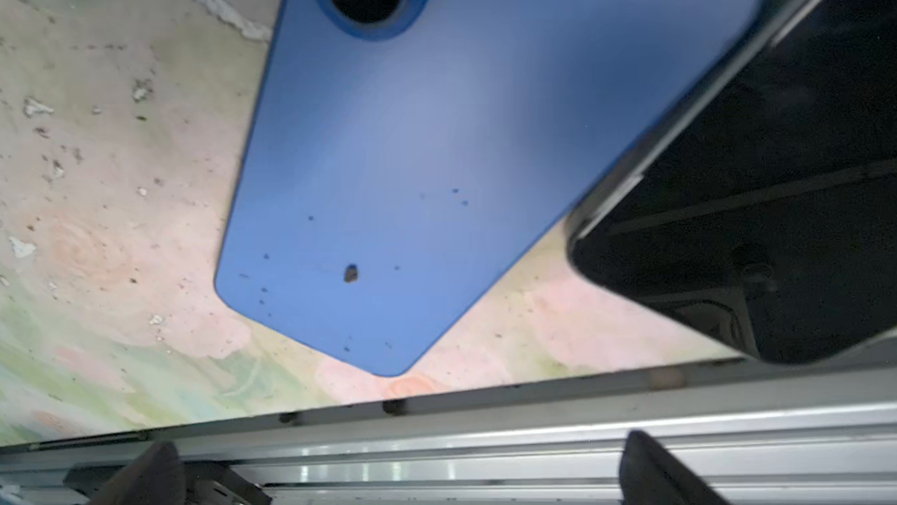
### Sweeping the gripper from the image's left edge toward its right edge, which object does it meet first, the blue phone located at (470,96) or the black phone located at (850,164)?
the blue phone

### For an observer opposite the camera and looking at it, does the black phone located at (850,164) appear to the left of the blue phone located at (470,96)?
yes

